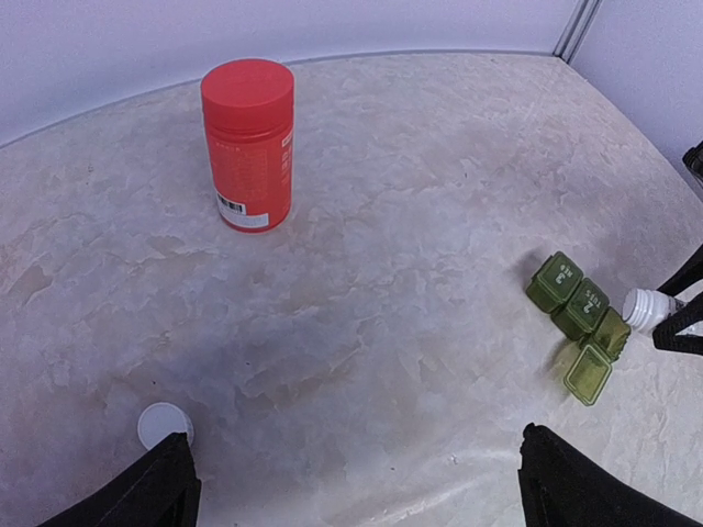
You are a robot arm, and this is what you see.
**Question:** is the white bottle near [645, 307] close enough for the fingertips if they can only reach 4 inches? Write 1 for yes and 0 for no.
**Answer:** 0

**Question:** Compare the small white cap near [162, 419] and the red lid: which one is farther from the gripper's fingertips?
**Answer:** The red lid.

